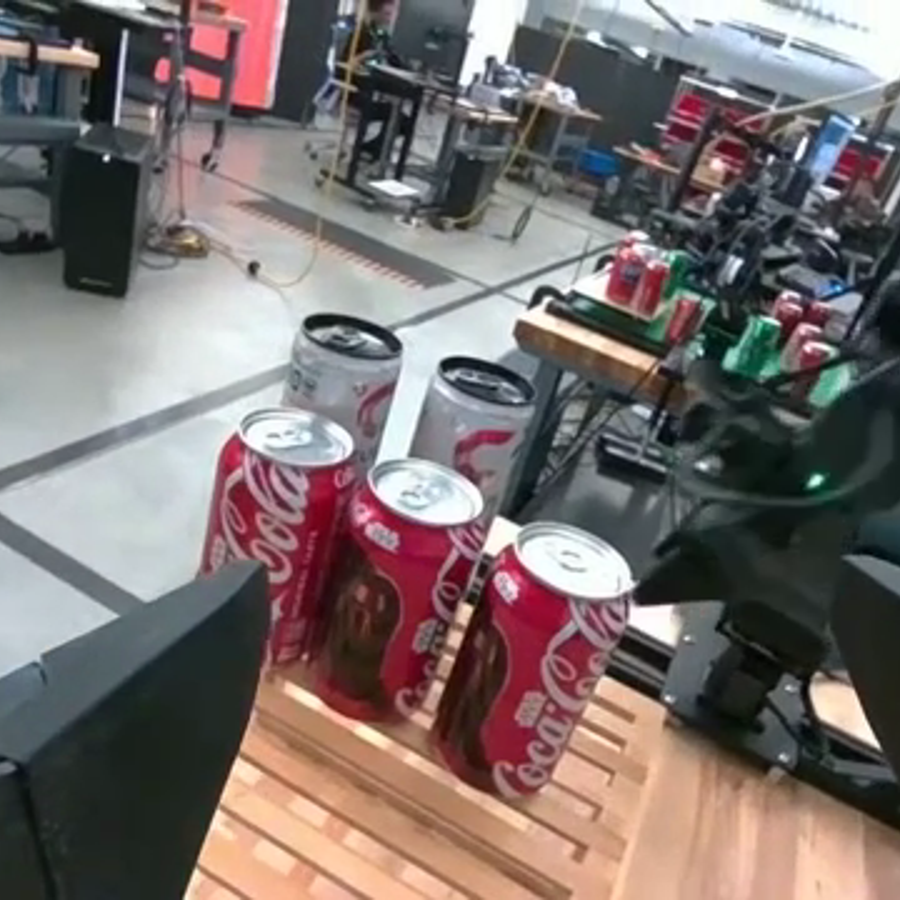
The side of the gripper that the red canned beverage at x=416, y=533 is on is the left.
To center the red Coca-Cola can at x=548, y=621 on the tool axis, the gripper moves 2 cm to the right and 12 cm down.
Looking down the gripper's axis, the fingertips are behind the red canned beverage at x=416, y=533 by 22 cm.
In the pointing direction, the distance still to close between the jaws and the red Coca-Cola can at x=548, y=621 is 20 cm.
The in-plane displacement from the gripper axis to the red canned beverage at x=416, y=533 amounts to 4 cm to the left and 10 cm down.
